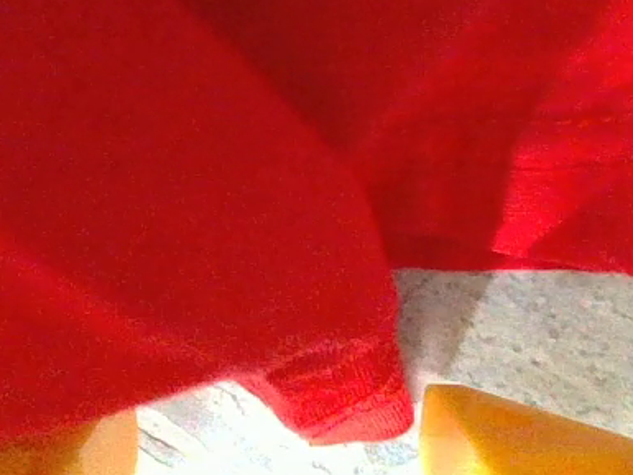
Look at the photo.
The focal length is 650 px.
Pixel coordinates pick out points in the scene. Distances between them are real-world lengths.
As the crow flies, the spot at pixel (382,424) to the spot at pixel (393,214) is 0.036 m.
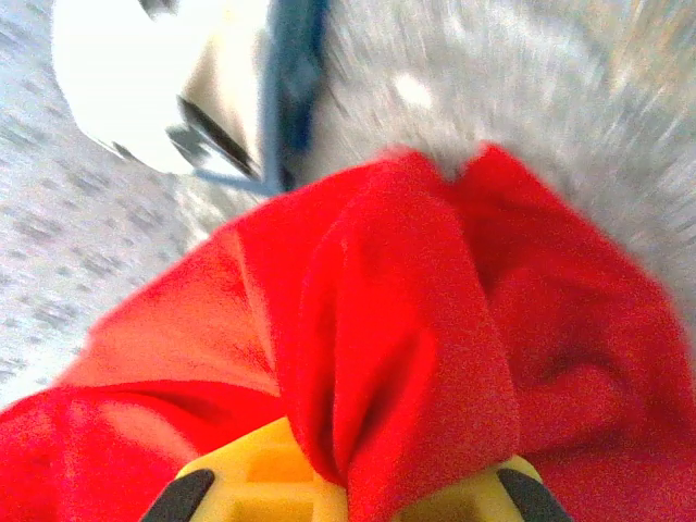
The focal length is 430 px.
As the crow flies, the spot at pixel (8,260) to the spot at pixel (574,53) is 0.633 m.
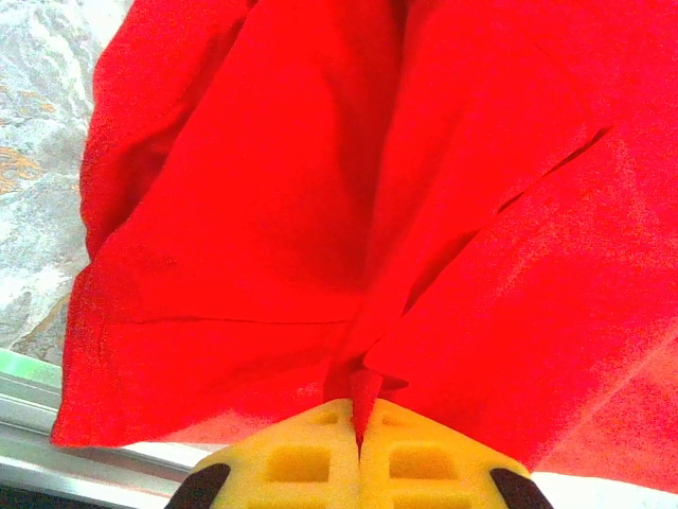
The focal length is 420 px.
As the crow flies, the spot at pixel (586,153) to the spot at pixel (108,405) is 0.179 m.
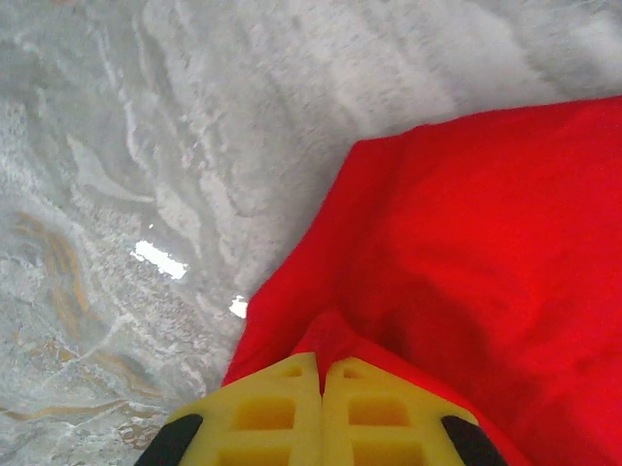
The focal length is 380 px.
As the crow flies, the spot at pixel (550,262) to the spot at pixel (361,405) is 0.122 m.
